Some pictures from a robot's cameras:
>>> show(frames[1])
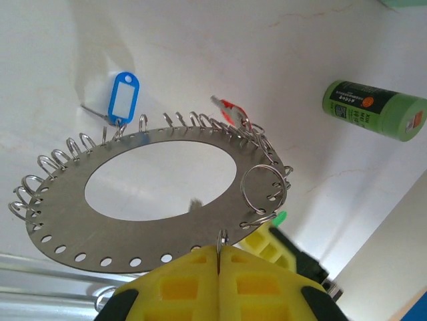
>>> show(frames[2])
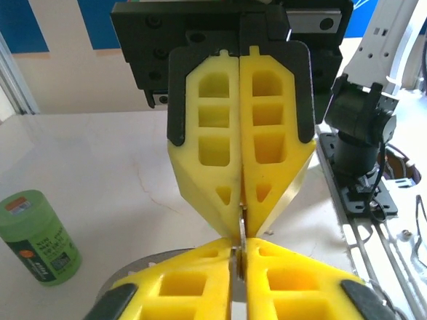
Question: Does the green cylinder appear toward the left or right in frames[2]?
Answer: Left

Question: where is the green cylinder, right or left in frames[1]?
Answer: Right

